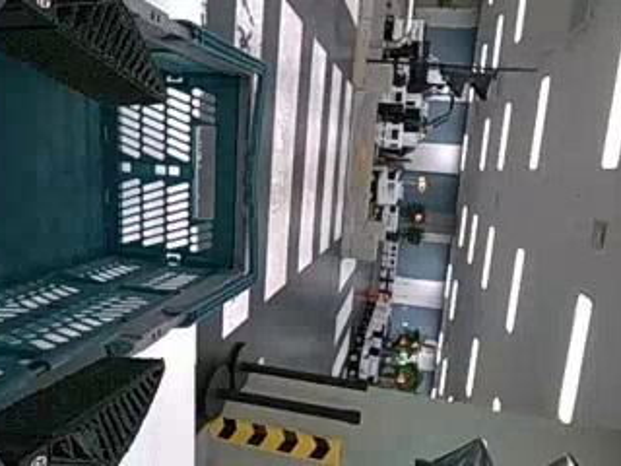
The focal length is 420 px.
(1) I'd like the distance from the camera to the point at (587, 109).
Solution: Looks like 4.22 meters.
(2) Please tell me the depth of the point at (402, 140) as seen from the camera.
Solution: Around 9.22 meters.
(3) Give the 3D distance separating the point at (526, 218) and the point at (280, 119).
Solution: Estimated: 4.45 meters.
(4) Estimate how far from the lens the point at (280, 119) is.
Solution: I'd estimate 3.19 meters.
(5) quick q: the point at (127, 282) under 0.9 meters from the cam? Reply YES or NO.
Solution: YES.
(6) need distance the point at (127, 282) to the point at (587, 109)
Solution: I'd say 5.07 meters.
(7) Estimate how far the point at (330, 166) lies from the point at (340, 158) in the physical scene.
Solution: Around 0.56 meters.
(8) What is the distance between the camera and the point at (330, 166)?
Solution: It's about 5.19 meters away.
